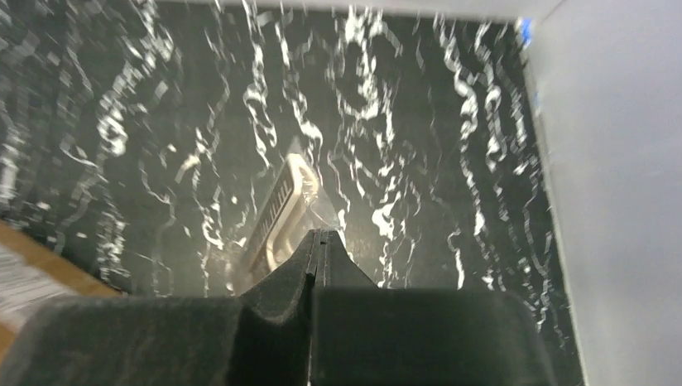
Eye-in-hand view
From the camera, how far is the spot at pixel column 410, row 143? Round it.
In this image, the depth of the spot at pixel column 410, row 143 is roughly 46 cm.

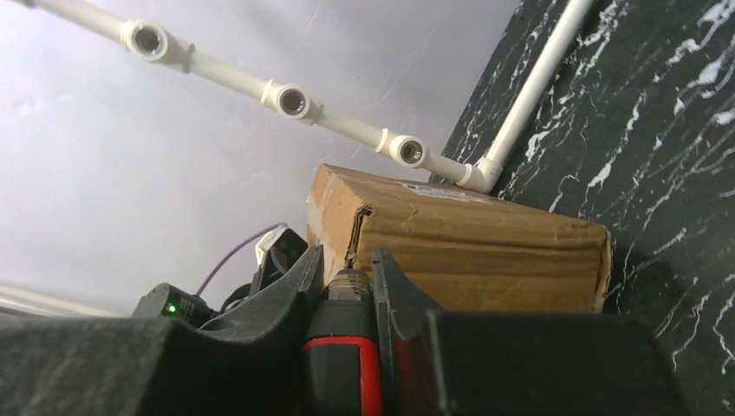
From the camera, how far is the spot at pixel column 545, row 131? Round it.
In this image, the depth of the spot at pixel column 545, row 131 is roughly 47 cm.

